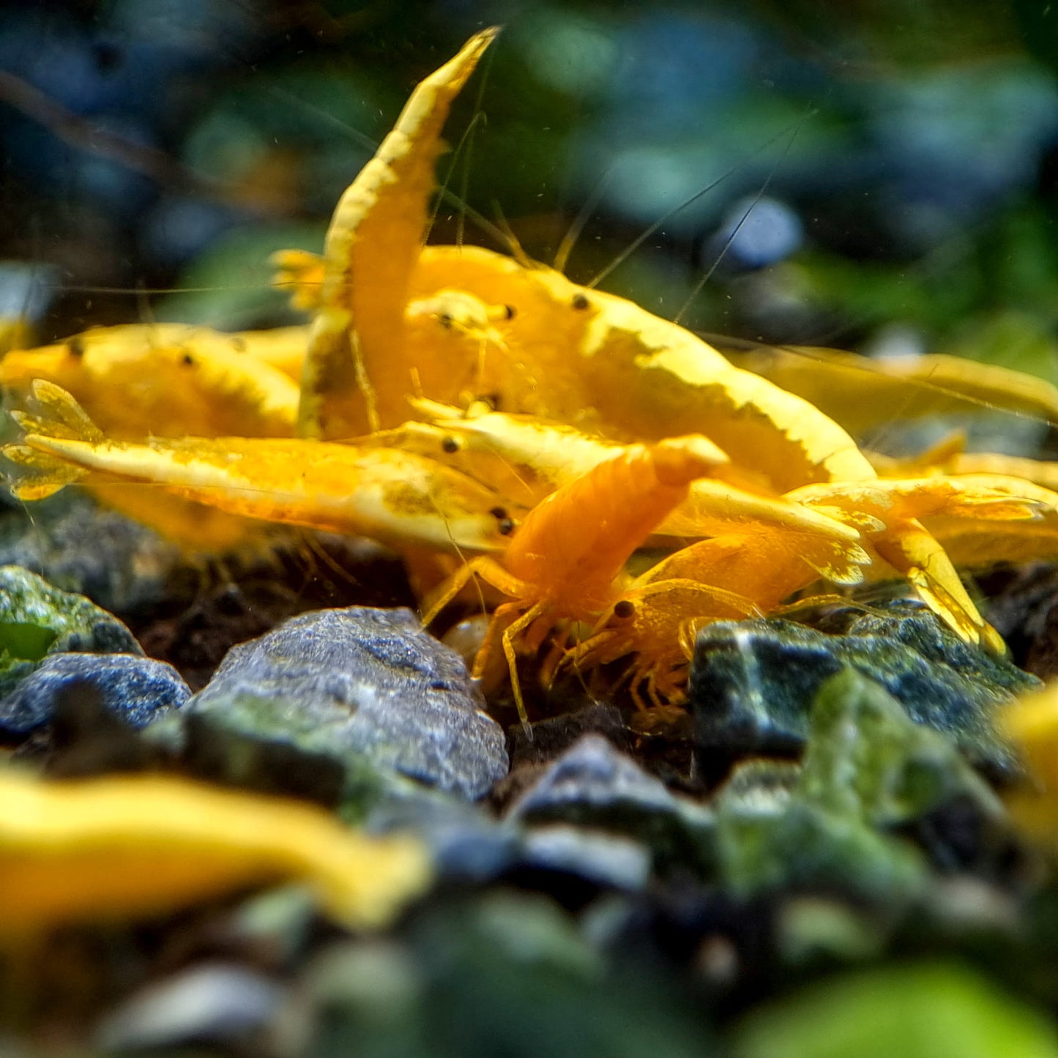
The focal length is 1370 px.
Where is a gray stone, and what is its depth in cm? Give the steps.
Position in the image: (800, 660)
Endpoints: (692, 679), (1038, 682)
Size in pixels = √((1038 - 692)² + (682 - 679)²) = 346 px
Physical size ≈ 1.2 cm
Distance = focal length · physical size / size in pixels = 1370 · 1.2 / 346 = 4.8 cm
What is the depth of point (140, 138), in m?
0.075
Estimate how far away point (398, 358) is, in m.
0.060
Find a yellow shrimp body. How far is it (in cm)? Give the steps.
Position in the image: (266, 478)
Endpoints: (7, 449), (507, 516)
Size in pixels = √((507 - 7)² + (516 - 449)²) = 504 px
Physical size ≈ 2.1 cm
Distance = focal length · physical size / size in pixels = 1370 · 2.1 / 504 = 5.7 cm
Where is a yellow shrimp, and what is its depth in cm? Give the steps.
Position in the image: (782, 570)
Endpoints: (566, 658), (1057, 497)
Size in pixels = √((1057 - 566)² + (658 - 497)²) = 517 px
Physical size ≈ 2.1 cm
Distance = focal length · physical size / size in pixels = 1370 · 2.1 / 517 = 5.6 cm
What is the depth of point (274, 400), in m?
0.065
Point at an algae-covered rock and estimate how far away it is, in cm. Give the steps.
Position in the image: (345, 708)
Endpoints: (190, 701), (501, 730)
Size in pixels = √((501 - 190)² + (730 - 701)²) = 312 px
Physical size ≈ 1.1 cm
Distance = focal length · physical size / size in pixels = 1370 · 1.1 / 312 = 4.8 cm
